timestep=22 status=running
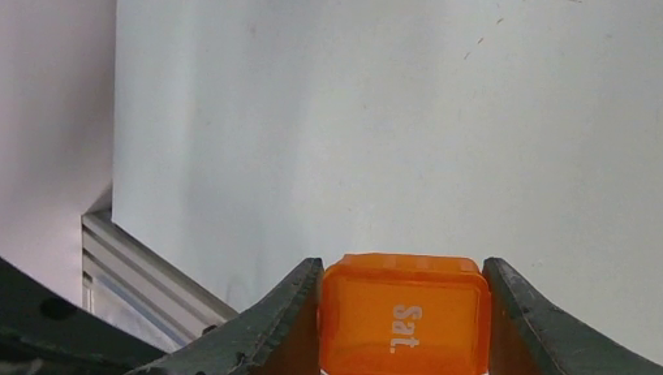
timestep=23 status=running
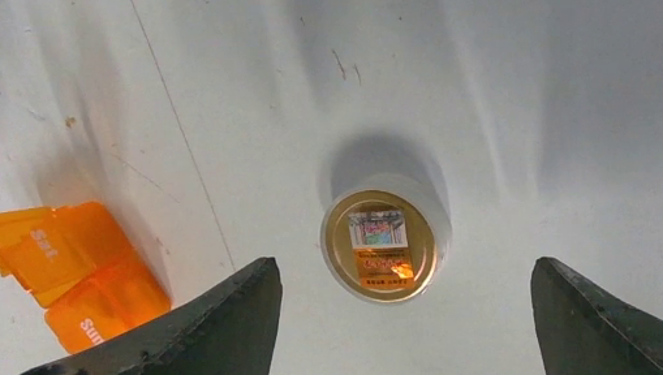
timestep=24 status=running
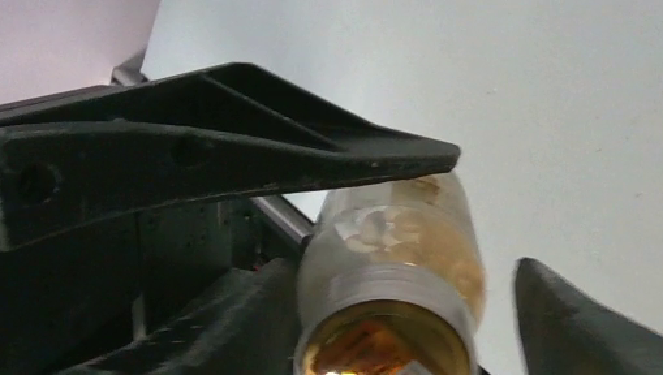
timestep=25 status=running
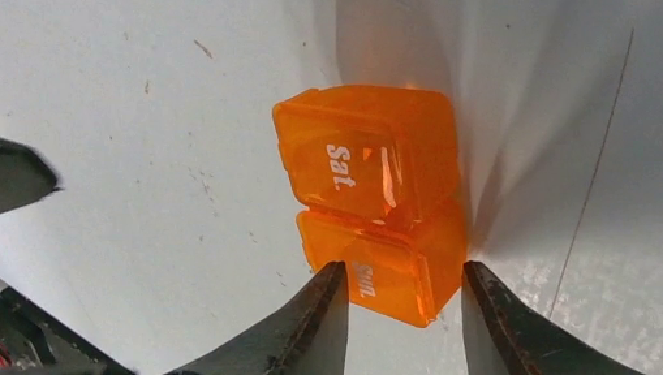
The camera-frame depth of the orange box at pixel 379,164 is 12.3cm.
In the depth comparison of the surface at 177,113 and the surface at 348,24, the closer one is the surface at 348,24.
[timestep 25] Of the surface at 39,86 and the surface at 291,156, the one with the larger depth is the surface at 39,86.
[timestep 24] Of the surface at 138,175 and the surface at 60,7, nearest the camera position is the surface at 138,175.
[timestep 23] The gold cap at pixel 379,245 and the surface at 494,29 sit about 7.1cm from each other.
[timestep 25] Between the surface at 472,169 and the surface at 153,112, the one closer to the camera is the surface at 472,169.
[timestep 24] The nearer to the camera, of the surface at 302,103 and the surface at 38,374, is the surface at 38,374.
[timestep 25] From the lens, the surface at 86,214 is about 28.4cm away.
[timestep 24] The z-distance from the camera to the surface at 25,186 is 11.0cm.
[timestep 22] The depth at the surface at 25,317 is 17.1cm.
